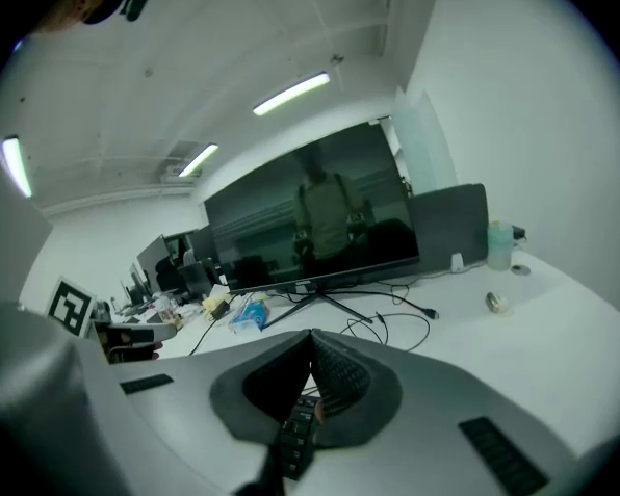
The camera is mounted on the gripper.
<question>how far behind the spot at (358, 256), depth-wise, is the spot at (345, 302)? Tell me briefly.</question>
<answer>3.5 inches more distance.</answer>
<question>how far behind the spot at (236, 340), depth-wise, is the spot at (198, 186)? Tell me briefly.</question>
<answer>121.3 inches more distance.</answer>
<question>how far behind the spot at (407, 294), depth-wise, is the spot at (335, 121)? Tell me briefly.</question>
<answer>75.3 inches more distance.</answer>
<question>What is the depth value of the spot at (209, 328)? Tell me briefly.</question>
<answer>It's 20.3 inches away.</answer>
